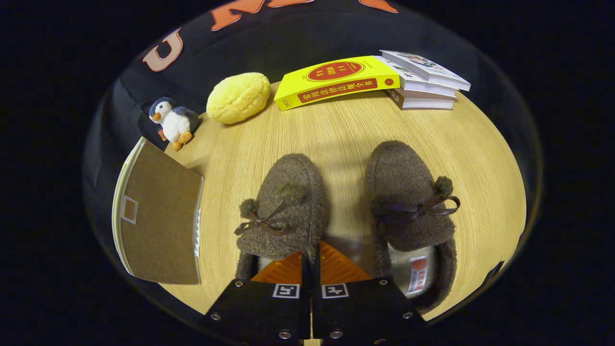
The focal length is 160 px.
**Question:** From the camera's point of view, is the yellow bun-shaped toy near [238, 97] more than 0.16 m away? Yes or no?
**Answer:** yes

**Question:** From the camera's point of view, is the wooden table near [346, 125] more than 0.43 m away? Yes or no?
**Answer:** no

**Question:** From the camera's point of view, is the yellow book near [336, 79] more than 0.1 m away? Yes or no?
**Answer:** yes

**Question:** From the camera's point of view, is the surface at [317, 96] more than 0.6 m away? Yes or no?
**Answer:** no

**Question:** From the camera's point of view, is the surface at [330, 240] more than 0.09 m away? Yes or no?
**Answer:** yes

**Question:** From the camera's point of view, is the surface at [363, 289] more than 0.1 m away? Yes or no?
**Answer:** no

